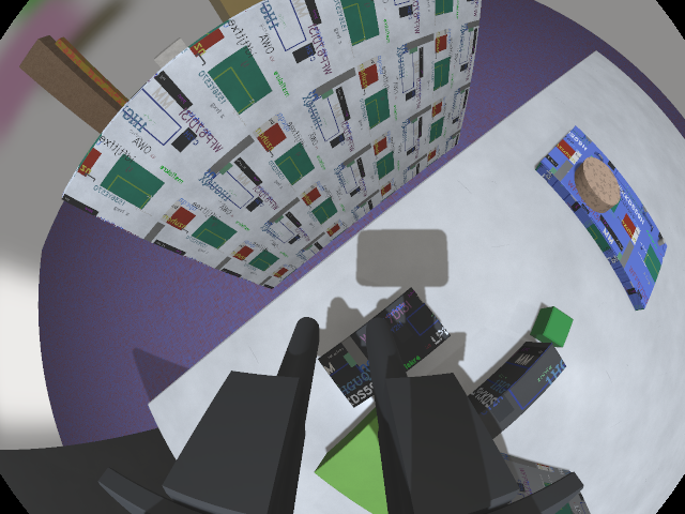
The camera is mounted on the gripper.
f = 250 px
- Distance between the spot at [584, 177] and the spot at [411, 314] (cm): 20.0
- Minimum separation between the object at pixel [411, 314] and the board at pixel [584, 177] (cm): 17.5
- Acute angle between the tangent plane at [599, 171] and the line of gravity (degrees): 90
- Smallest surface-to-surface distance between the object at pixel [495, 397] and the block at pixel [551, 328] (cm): 0.6
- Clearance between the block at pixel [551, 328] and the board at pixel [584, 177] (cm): 9.0
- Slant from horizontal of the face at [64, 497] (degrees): 90
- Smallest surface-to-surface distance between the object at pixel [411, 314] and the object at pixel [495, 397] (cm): 5.2
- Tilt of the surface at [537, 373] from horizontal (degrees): 0
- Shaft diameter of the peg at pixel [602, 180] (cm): 5.1
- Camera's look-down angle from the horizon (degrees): 70
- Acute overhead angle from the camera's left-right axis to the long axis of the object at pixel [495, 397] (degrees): 36
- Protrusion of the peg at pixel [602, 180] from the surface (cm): 1.8
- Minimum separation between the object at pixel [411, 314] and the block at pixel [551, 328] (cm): 7.5
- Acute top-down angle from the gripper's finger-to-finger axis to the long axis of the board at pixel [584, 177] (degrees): 55
